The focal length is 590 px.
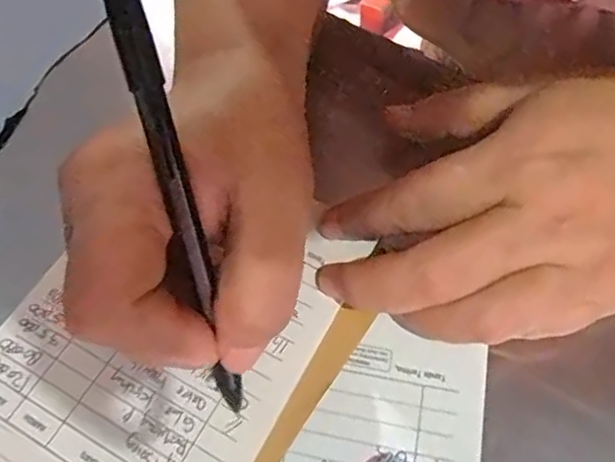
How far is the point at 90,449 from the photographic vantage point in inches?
8.15

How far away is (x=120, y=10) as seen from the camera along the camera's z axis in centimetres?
14.6

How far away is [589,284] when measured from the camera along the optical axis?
0.192 metres

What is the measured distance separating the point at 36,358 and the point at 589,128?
0.209 metres

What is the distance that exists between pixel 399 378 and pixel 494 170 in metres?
0.080

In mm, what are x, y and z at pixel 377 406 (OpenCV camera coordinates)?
(25, 60, 209)

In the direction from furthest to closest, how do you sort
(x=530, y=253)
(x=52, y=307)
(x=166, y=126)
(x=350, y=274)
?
(x=52, y=307) → (x=350, y=274) → (x=530, y=253) → (x=166, y=126)

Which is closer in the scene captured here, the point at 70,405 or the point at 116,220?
the point at 116,220

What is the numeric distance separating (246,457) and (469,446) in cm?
7.4

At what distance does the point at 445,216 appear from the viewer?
7.90 inches

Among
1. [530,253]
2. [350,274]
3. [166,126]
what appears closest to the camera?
[166,126]

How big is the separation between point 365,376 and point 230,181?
0.088 m

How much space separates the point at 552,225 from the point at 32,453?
0.186m

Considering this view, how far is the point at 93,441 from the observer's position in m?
0.208

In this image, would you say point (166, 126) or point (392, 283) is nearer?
point (166, 126)

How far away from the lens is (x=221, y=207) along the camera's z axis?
179 mm

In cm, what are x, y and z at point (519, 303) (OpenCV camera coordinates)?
(6.8, 2.3, 18.8)

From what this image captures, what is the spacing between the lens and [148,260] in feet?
0.539

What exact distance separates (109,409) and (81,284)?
0.234 feet

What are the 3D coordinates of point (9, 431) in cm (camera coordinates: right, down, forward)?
(-10.0, 6.7, 21.1)

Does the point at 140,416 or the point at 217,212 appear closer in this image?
the point at 217,212

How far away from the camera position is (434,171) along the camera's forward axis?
0.663 feet

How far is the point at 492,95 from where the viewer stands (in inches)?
8.87
